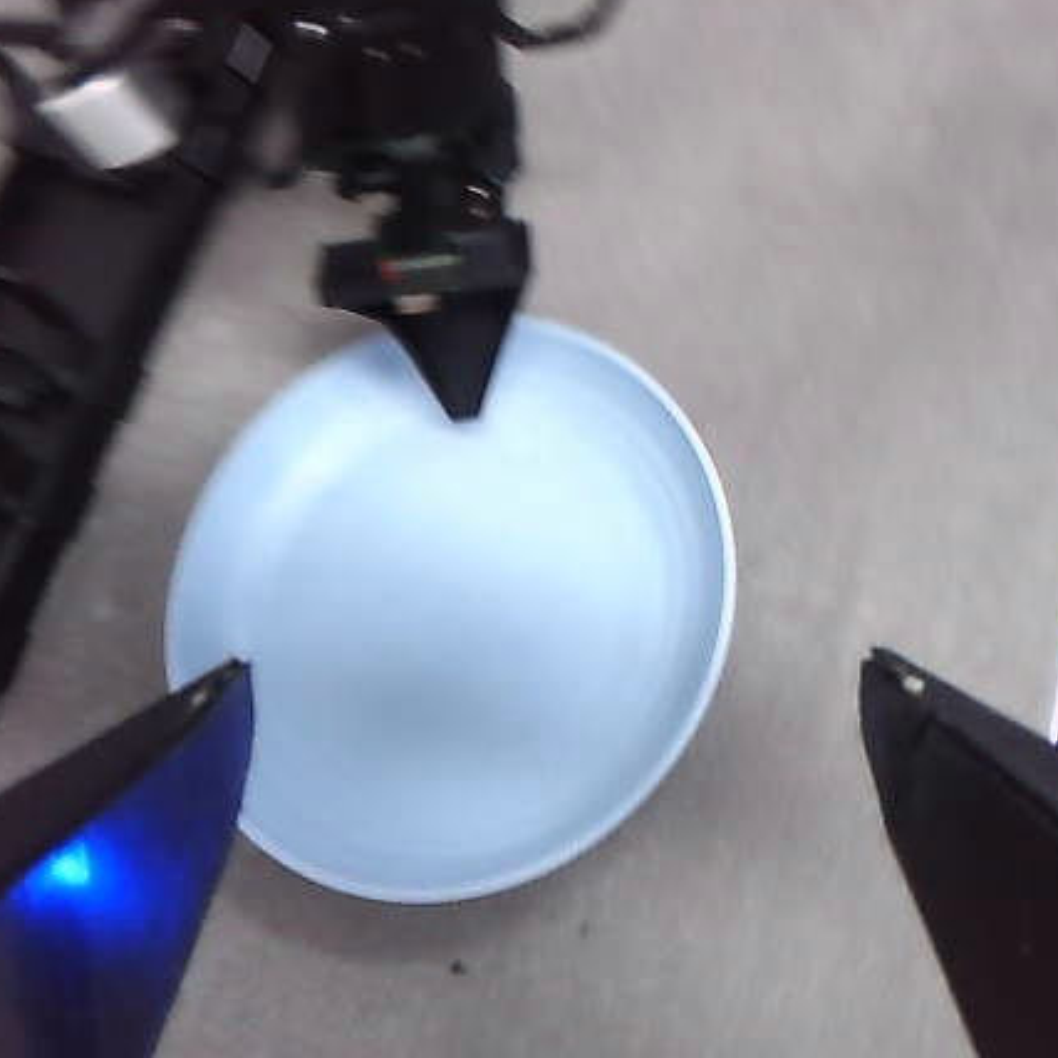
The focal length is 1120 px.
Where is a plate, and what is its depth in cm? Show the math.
Position in the image: (476, 613)
Edge pixels: (337, 352), (577, 856)
Span in pixels = sqrt((577 - 337)^2 + (856 - 352)^2) = 558 px
True span: about 19.8 cm
Depth = focal length * true span / span in pixels = 1120 * 19.8 / 558 = 39.7 cm
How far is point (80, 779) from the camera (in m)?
0.099
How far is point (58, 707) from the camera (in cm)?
43.1
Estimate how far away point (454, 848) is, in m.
0.357
